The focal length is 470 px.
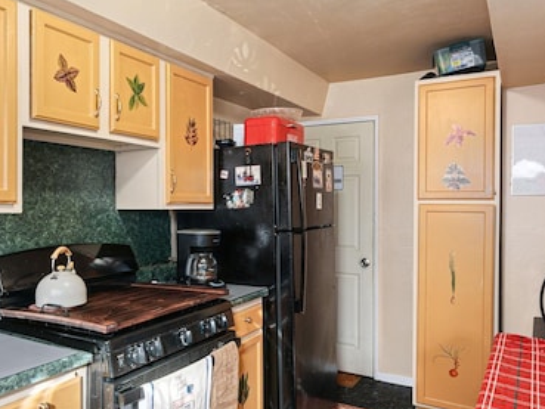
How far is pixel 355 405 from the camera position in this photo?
3.37 metres

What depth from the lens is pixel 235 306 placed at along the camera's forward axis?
2.33 metres

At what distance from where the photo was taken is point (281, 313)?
265 cm

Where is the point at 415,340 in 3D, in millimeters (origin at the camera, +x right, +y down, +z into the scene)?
(944, 912, 3222)

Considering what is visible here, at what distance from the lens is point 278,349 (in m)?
2.64

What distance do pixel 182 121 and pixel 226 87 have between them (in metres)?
0.65

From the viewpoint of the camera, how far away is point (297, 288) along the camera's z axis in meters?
2.70

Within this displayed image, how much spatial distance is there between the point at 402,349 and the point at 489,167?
1571 mm

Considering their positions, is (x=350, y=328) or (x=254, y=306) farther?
(x=350, y=328)

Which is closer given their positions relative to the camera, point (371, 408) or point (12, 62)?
point (12, 62)

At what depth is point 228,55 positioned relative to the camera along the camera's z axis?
106 inches

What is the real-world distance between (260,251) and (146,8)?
137cm

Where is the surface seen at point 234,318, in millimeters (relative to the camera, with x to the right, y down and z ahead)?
(-193, 561, 2287)

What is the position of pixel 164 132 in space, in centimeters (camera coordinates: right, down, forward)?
(-55, -36, 237)

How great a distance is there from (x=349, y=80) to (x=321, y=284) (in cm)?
180

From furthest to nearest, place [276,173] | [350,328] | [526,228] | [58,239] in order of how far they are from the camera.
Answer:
[350,328], [526,228], [276,173], [58,239]

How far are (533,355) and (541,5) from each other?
1.35 metres

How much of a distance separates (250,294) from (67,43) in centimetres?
145

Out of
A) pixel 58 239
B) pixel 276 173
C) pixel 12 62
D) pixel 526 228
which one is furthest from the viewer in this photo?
pixel 526 228

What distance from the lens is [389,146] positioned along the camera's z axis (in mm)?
3840

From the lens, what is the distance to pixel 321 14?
266 centimetres

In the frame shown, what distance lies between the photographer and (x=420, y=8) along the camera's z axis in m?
2.65

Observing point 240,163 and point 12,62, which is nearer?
point 12,62
